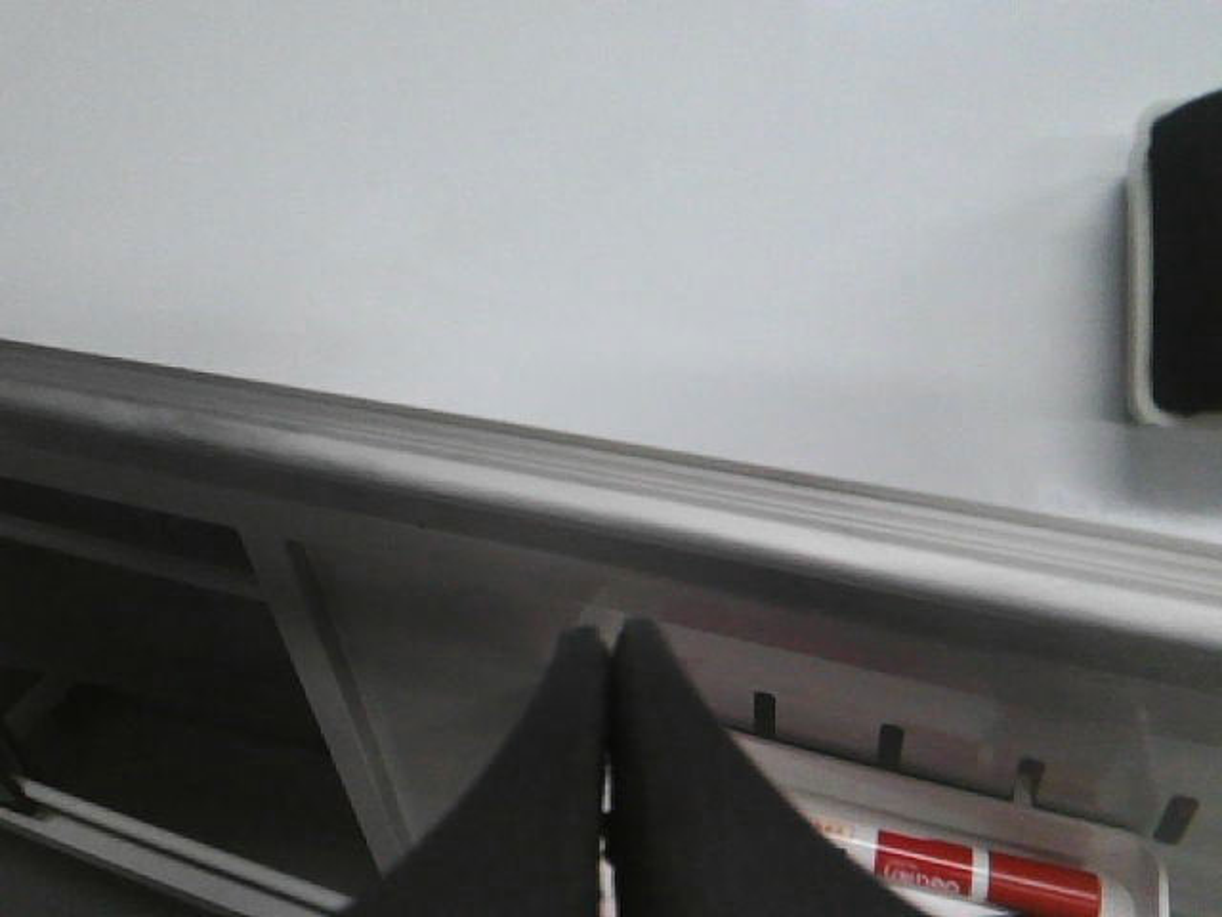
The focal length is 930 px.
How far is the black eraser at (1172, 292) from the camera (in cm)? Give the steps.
True size ≈ 5.5 cm
Endpoints: (1172, 107), (1172, 421)
Size in the image = 421 - 107 = 314 px
Depth = focal length · true size / size in the image = 930 · 5.5 / 314 = 16.3 cm
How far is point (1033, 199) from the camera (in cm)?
19.7
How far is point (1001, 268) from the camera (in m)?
0.198
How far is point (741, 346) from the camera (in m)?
0.213
